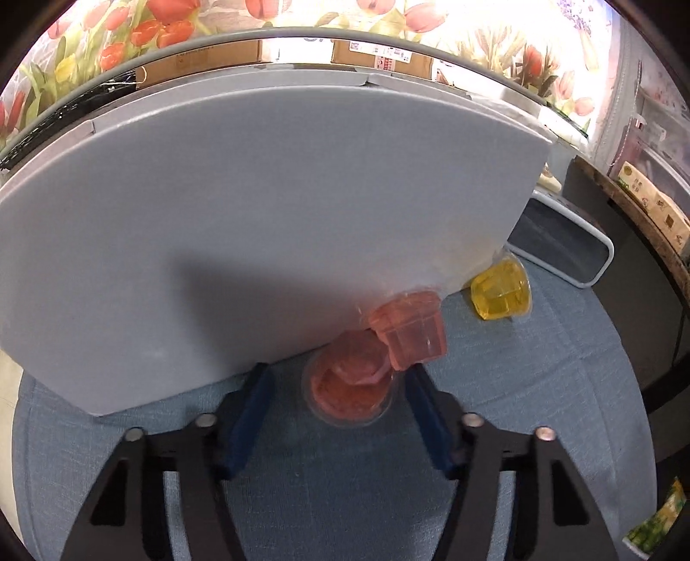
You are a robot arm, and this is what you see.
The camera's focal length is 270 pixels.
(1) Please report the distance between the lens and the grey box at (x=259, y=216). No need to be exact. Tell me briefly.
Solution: The depth is 6 centimetres.
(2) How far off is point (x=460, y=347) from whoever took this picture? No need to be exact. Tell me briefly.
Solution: The camera is 15 centimetres from point (x=460, y=347).
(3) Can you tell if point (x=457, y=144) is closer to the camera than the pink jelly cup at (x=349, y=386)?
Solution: Yes.
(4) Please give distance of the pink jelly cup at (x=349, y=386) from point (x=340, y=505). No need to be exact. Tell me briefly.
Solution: It comes to 6 centimetres.
